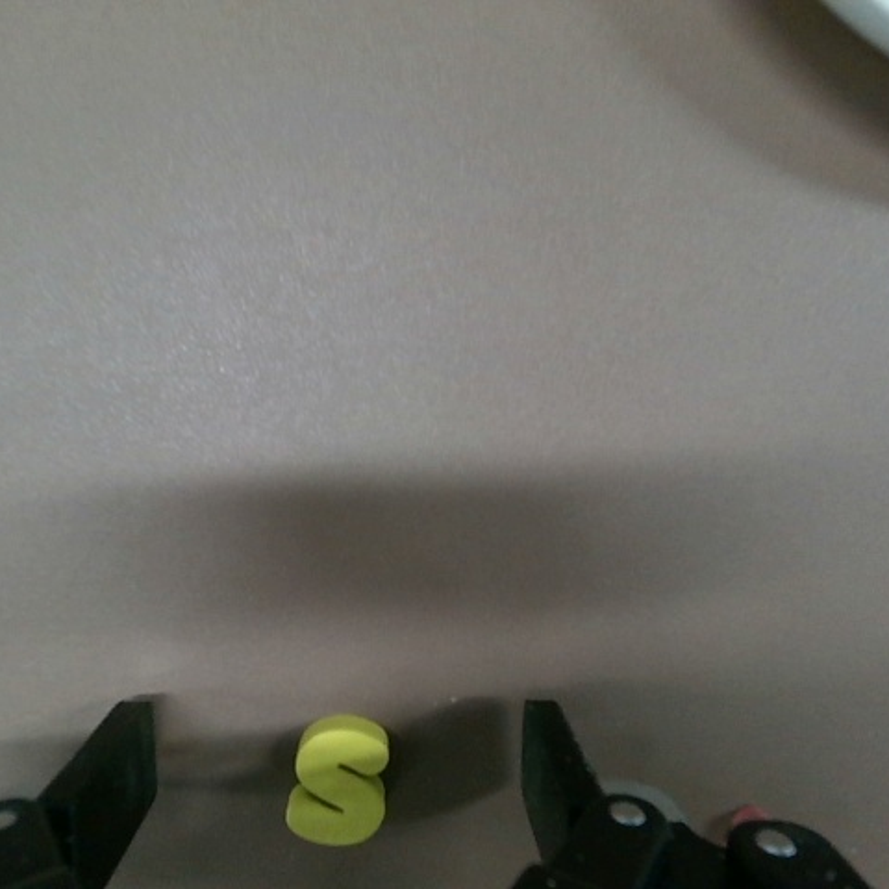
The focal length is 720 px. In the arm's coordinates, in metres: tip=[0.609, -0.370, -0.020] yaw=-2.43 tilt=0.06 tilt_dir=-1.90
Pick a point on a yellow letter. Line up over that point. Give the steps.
Yellow letter: pixel (338, 782)
Where the gripper would land: (338, 723)
Offset right in the picture ≈ 0.000 m
Offset up in the picture ≈ -0.008 m
Picture right, in the arm's axes = (cos(yaw), sin(yaw)) = (cos(-2.43), sin(-2.43)) = (-0.757, -0.653)
Picture up, in the arm's axes = (-sin(yaw), cos(yaw)) = (0.653, -0.757)
Move = offset right × picture right + offset up × picture up = 0.000 × (-0.757, -0.653) + (-0.008) × (0.653, -0.757) = (-0.005, 0.006) m
New position = tip + move = (0.609, -0.370) + (-0.005, 0.006) = (0.604, -0.364) m
Length of the move = √((-0.005)² + 0.006²) = 0.008 m
Lined up before moving (within 0.02 m)? 0.008 < 0.02, so yes
